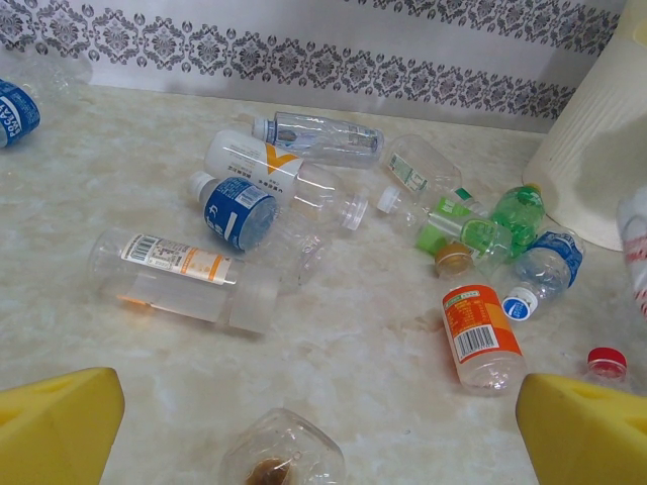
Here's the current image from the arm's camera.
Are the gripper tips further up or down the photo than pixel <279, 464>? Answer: up
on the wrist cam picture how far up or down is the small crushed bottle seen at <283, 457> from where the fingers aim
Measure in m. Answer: down 0.198 m
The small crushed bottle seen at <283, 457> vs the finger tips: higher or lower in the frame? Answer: lower
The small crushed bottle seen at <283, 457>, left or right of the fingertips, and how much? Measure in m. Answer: left 0.026 m
